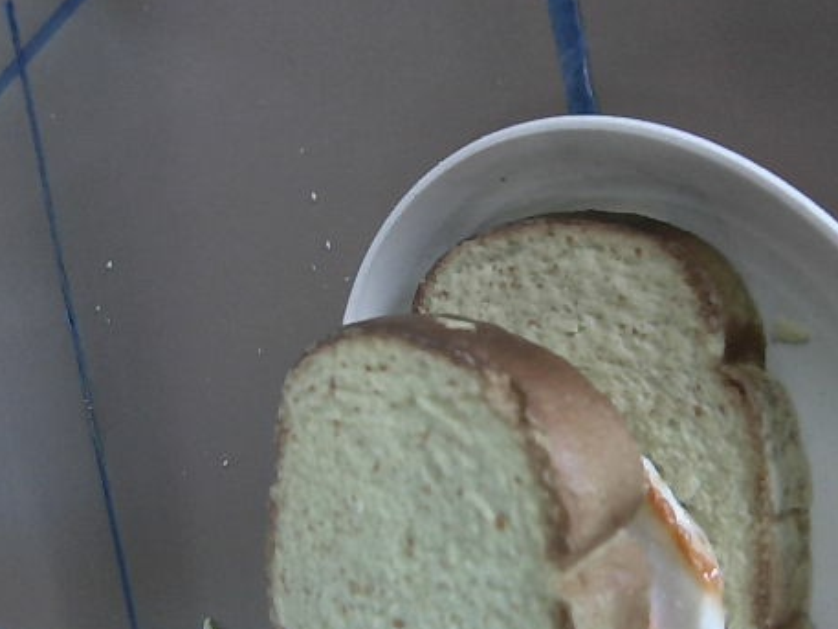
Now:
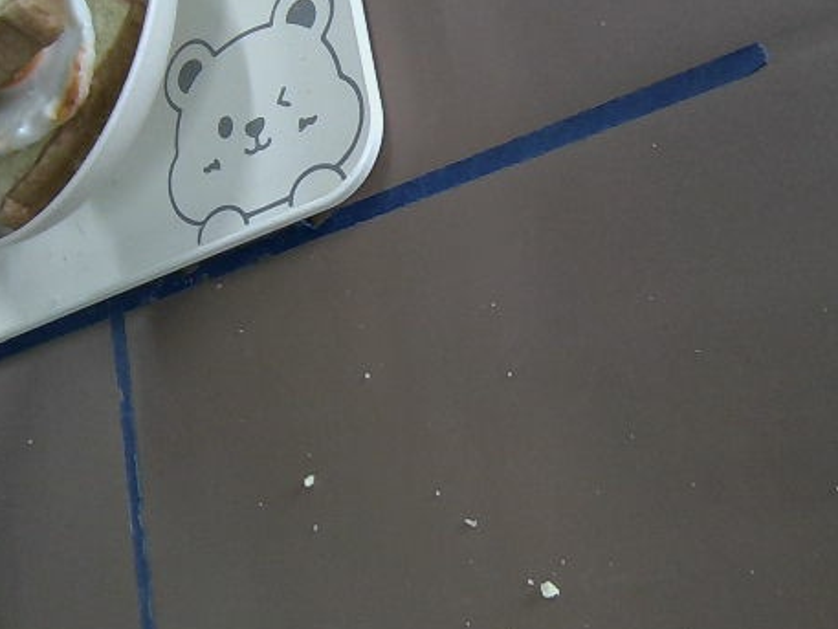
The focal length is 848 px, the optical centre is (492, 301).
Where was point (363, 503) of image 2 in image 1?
out of view
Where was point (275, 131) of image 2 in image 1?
out of view
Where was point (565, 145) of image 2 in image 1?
out of view
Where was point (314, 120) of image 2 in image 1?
out of view
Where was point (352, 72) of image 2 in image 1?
out of view
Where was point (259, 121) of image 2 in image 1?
out of view
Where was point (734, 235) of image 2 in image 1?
out of view
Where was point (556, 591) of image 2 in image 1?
out of view
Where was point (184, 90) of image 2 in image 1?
out of view
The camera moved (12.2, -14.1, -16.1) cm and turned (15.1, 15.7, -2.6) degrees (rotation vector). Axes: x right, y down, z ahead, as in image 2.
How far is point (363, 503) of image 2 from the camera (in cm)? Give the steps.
Same point in image 1: out of view, so can't triangulate
Estimated depth ≈ 34.4 cm
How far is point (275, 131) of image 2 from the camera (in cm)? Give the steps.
Same point in image 1: out of view, so can't triangulate
Estimated depth ≈ 38.1 cm
